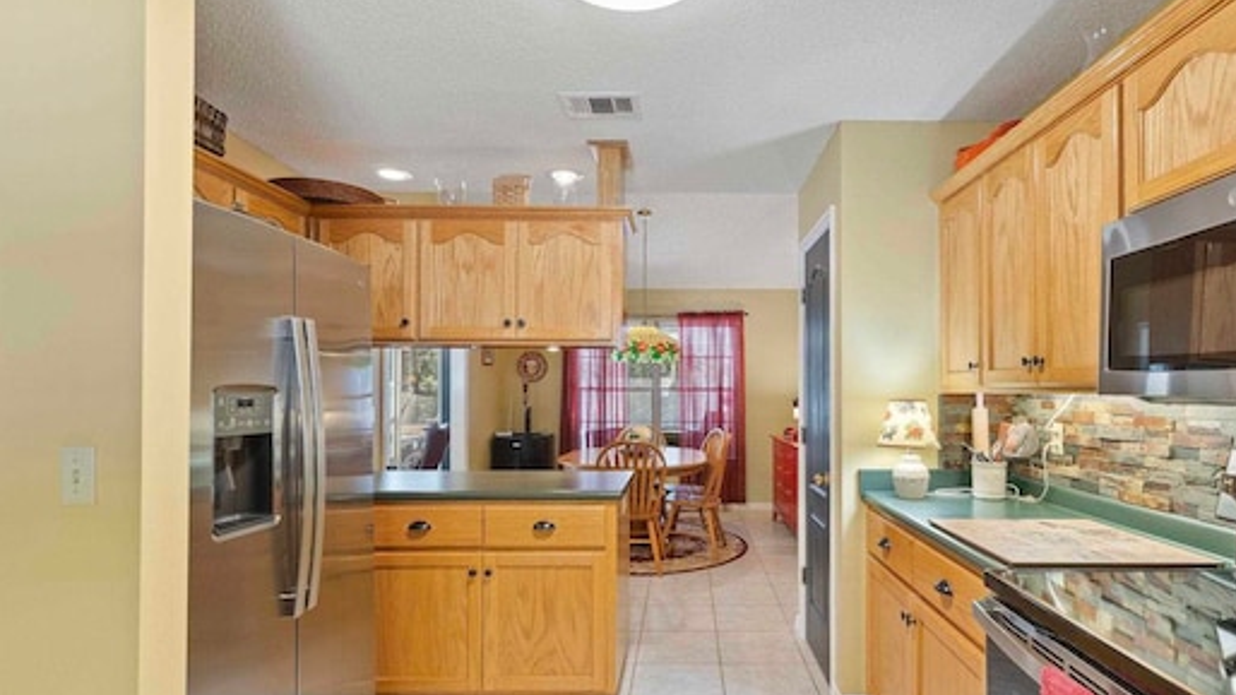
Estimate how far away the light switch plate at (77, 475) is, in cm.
136.4
